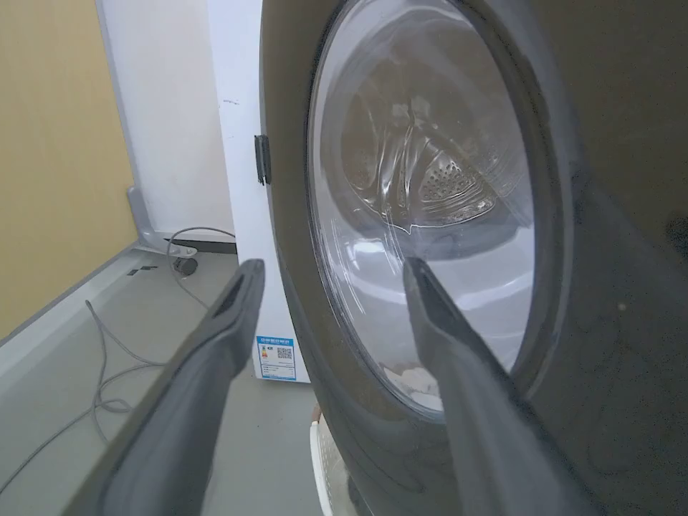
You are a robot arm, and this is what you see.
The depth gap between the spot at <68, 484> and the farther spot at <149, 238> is 56.9cm.
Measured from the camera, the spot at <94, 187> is 92.3cm away.
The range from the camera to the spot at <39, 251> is 79.5cm.
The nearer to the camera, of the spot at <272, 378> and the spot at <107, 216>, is the spot at <272, 378>.
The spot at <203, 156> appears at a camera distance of 104.3cm.
